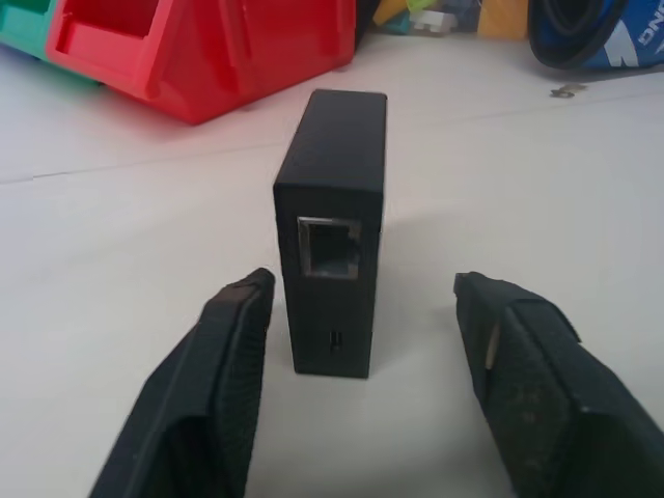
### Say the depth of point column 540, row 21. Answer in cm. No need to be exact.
Looks like 25 cm.

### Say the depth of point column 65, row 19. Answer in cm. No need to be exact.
Looks like 23 cm.

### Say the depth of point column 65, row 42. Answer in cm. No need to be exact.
Looks like 24 cm.

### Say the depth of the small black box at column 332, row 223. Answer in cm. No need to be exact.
Looks like 8 cm.

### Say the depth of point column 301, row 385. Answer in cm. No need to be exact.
Looks like 10 cm.

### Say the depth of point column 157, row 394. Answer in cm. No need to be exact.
Looks like 6 cm.

